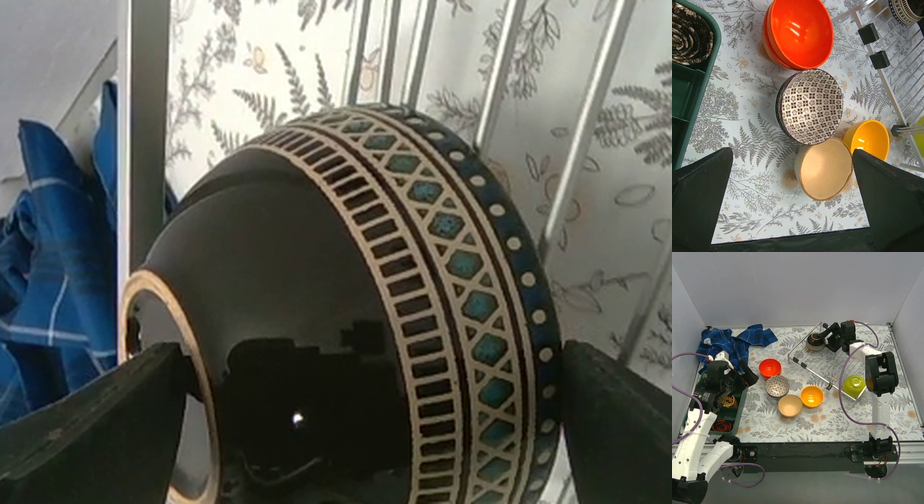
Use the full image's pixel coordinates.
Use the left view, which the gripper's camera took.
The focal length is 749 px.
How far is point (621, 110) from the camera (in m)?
0.178
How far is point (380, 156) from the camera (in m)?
0.140
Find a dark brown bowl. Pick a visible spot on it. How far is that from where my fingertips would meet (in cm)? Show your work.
Where the fingertips would meet: pixel (375, 361), depth ~ 14.9 cm
Dark brown bowl: pixel (344, 352), depth ~ 12.8 cm
Ahead = object depth - fingertip depth = 12.8 - 14.9 = -2.1 cm
Right of the fingertips ~ -0.5 cm
Down from the fingertips ~ -0.4 cm
Distance = sqrt(ahead**2 + right**2 + down**2) = sqrt((-2.1)**2 + (-0.5)**2 + (-0.4)**2) = 2.2 cm
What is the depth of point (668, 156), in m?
0.170
